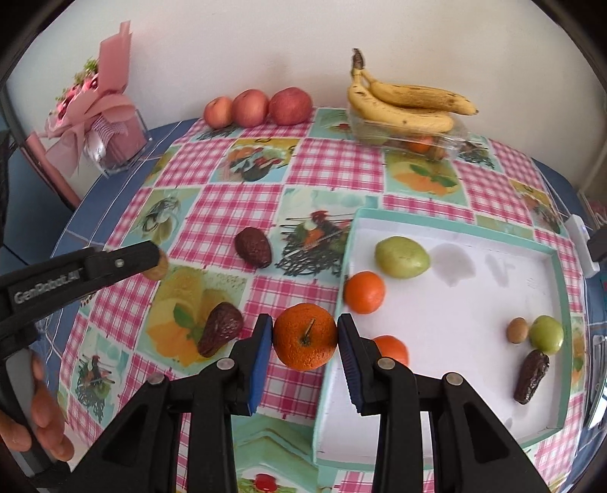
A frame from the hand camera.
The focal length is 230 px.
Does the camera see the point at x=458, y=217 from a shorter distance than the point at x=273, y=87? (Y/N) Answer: Y
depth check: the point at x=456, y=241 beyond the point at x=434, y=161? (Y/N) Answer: N
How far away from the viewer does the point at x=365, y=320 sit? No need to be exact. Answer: Approximately 193 mm.
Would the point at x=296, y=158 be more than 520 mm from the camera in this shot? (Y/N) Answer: N
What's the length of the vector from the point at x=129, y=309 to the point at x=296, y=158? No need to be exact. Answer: Straight line: 300 mm.
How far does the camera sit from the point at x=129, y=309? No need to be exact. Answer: Roughly 225 mm.
